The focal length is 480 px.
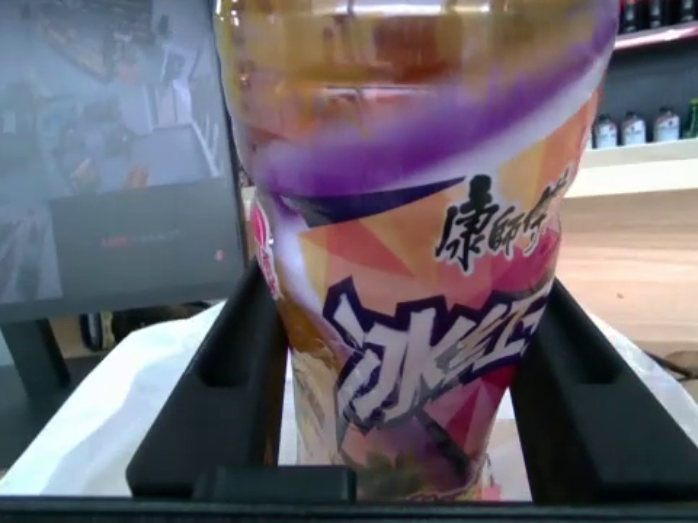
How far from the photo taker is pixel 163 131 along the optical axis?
1.296ft

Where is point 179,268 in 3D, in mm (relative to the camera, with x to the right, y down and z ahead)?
(-143, 6, 399)

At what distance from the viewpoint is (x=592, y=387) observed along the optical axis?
0.256 feet

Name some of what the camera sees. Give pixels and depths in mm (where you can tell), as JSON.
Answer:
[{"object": "bag", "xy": [98, 422], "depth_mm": 150}, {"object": "bottle", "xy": [419, 249]}]

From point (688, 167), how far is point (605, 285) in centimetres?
16.2

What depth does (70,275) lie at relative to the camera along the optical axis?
0.409m

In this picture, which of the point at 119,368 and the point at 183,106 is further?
the point at 183,106

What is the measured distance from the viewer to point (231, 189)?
0.392 meters

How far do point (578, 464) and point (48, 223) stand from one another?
0.450 m

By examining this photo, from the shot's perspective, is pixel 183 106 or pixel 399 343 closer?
pixel 399 343

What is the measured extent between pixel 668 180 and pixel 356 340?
11.07 inches

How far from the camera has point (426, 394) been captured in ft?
0.277

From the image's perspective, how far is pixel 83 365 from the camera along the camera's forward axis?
52.4 cm

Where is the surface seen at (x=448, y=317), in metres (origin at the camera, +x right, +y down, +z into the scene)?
(0.016, 0.009, 0.075)

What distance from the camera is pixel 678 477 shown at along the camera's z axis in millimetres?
63

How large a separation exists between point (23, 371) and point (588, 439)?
1.762 feet

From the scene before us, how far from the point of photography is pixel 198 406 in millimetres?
75

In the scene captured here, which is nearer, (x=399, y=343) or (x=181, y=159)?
(x=399, y=343)
